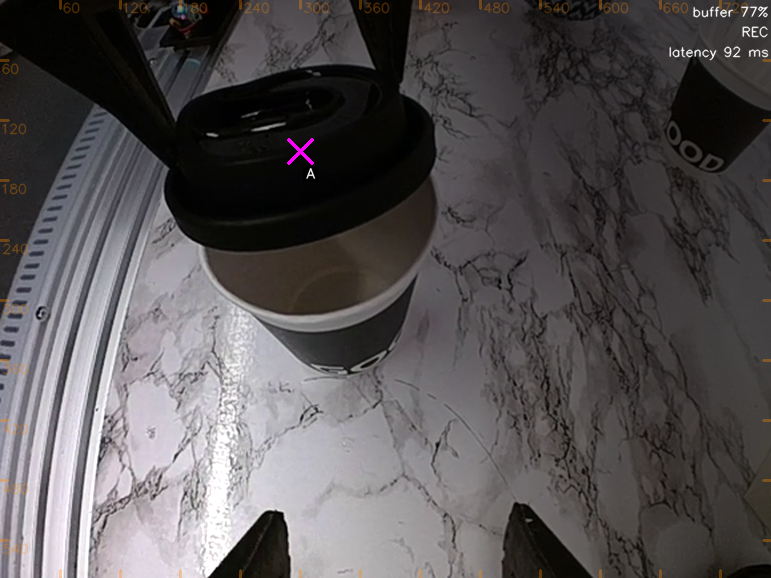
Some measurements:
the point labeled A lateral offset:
Left by 0.9 inches
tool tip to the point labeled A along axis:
1.9 inches
